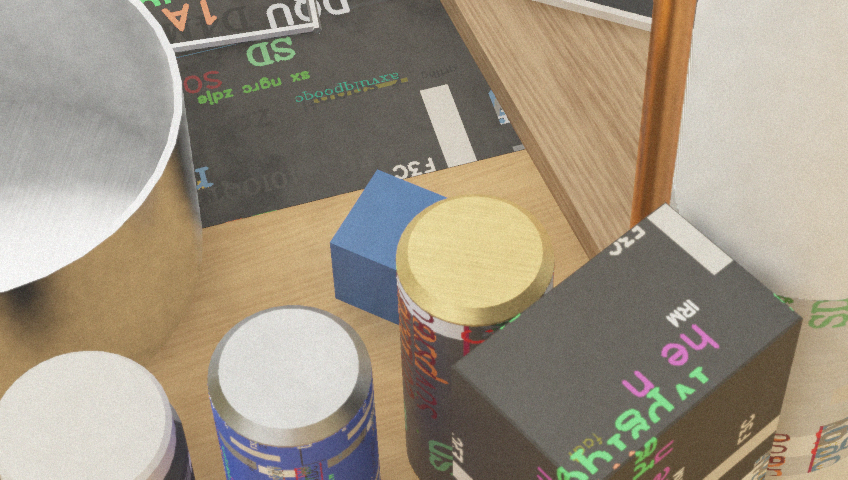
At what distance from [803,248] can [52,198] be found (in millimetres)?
360

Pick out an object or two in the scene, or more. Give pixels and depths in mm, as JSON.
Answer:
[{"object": "hex key", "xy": [256, 35], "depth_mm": 909}]

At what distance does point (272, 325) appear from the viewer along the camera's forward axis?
668mm

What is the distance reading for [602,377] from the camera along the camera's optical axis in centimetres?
60.9

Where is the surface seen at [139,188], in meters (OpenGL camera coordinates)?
(-0.119, 0.022, -0.862)

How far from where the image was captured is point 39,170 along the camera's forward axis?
0.868 meters

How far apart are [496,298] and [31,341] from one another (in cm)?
18.9

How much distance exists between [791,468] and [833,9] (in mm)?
224

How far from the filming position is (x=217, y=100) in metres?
0.893

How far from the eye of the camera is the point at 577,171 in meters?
0.846

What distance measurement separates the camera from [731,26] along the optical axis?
589 mm

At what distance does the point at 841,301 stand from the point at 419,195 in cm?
21.8

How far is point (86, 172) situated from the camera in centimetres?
86.7

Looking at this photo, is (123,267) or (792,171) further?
(123,267)

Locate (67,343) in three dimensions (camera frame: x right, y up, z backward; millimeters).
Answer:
(-133, -39, -767)

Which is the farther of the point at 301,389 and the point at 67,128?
the point at 67,128

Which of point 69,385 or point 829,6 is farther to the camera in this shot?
point 69,385

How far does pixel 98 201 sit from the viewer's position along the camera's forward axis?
0.858 metres
